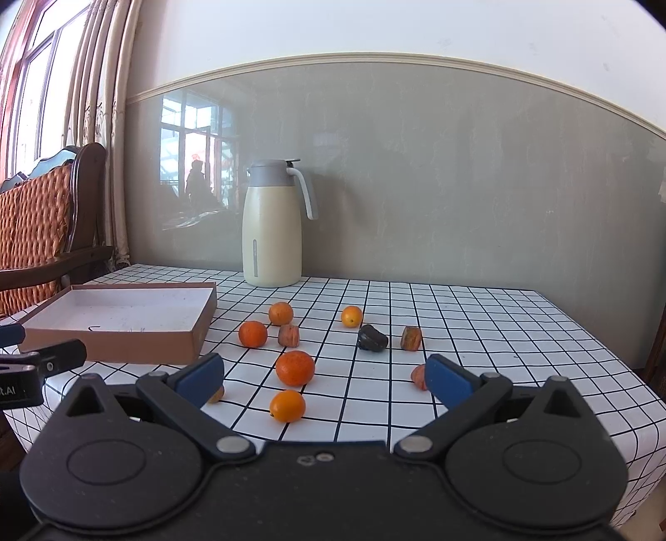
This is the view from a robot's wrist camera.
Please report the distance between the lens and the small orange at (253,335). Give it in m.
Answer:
I'd say 0.404 meters.
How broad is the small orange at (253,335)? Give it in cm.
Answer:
About 4.0 centimeters across.
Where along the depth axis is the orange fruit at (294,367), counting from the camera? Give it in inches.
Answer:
12.6 inches, roughly.
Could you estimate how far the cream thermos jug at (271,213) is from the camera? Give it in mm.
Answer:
Looks like 627 millimeters.
